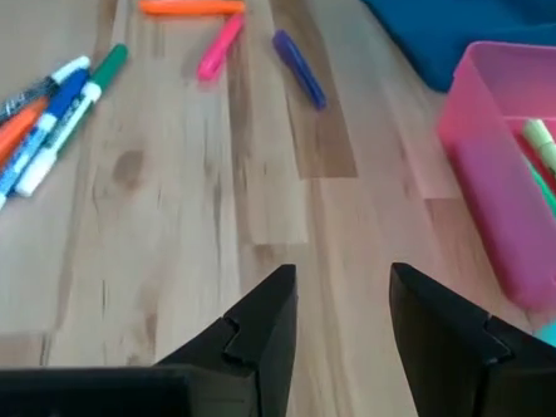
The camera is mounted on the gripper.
camera proximity the spot at (305,175) vs the spot at (274,383): The spot at (274,383).
camera proximity the spot at (466,225) vs the spot at (117,363): The spot at (117,363).
camera proximity the spot at (79,180) vs the spot at (207,48): The spot at (79,180).
the spot at (274,383) to the spot at (79,180) straight line: 224 mm.
the spot at (466,225) distance from the spot at (117,363): 231 mm.
range the spot at (207,48) to the spot at (305,175): 144 mm.
the spot at (195,358) distance to camera: 61 mm.
